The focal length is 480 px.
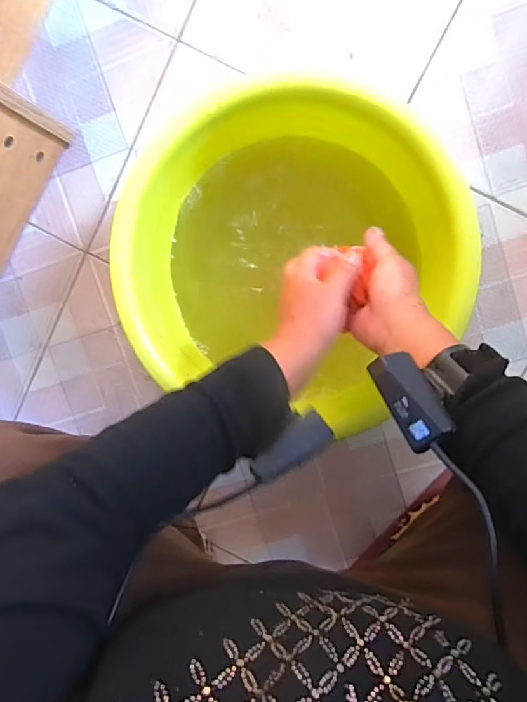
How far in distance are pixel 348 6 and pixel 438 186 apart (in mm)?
298

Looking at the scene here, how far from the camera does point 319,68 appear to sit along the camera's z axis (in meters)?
0.619

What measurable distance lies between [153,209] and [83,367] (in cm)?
28.3

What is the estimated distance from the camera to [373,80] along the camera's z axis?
0.610 metres

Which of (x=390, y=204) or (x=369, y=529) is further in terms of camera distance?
(x=369, y=529)

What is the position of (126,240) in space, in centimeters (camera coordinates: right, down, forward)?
(-14.8, -11.9, 52.1)

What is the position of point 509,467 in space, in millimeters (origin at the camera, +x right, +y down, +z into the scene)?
(161, 76, 317)

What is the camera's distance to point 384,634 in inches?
9.72

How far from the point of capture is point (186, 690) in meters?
0.202

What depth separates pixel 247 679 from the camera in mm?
214

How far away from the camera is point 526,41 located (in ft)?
1.932

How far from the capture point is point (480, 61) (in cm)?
59.7

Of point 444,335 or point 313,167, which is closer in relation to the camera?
point 444,335

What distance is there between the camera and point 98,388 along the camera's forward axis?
2.307ft

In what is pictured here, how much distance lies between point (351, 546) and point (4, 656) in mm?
575

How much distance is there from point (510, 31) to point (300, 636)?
27.38 inches

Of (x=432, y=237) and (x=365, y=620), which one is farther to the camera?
(x=432, y=237)

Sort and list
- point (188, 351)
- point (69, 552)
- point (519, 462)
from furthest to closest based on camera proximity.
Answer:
point (188, 351) → point (519, 462) → point (69, 552)

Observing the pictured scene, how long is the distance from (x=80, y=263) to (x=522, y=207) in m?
0.591

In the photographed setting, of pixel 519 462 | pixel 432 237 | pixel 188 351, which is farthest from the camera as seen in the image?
pixel 188 351

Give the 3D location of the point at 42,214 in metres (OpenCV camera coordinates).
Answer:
(-0.309, -0.191, 0.674)

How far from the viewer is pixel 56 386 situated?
2.323 feet

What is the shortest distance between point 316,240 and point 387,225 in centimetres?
8.4
